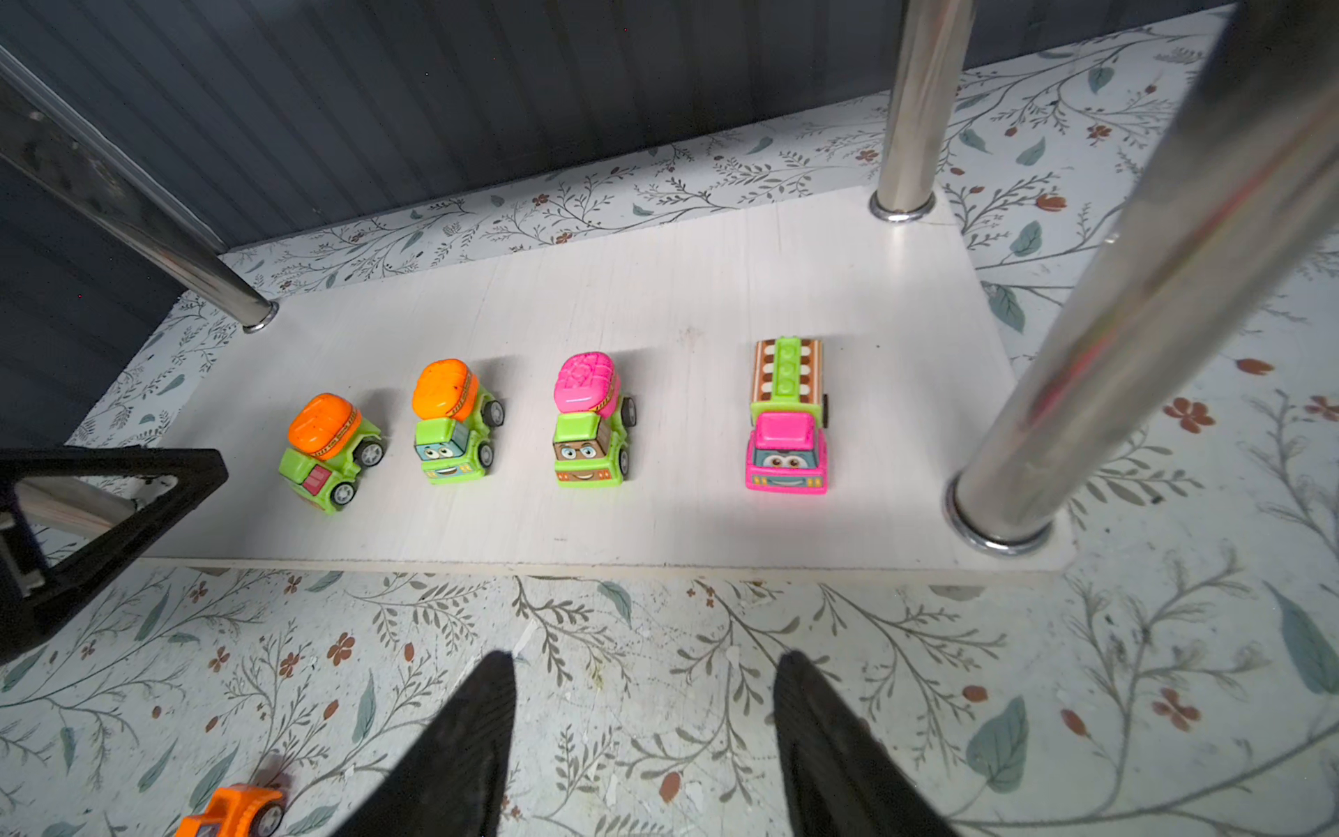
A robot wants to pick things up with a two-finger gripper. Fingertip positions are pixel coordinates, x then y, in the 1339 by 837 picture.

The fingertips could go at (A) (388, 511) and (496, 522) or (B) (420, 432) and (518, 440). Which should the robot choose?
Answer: B

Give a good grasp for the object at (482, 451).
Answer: [[398, 498], [521, 376]]

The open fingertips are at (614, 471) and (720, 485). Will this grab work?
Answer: No

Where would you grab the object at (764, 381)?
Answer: [[729, 427], [857, 435]]

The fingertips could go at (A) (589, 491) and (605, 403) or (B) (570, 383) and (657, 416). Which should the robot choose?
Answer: B

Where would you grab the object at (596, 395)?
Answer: [[550, 432], [653, 425]]

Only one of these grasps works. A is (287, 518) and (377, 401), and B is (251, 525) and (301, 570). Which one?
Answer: A

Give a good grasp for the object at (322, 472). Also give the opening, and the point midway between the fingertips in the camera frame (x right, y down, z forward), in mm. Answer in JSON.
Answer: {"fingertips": [[301, 540], [377, 395]], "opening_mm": 80, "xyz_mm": [-160, 27, 248]}

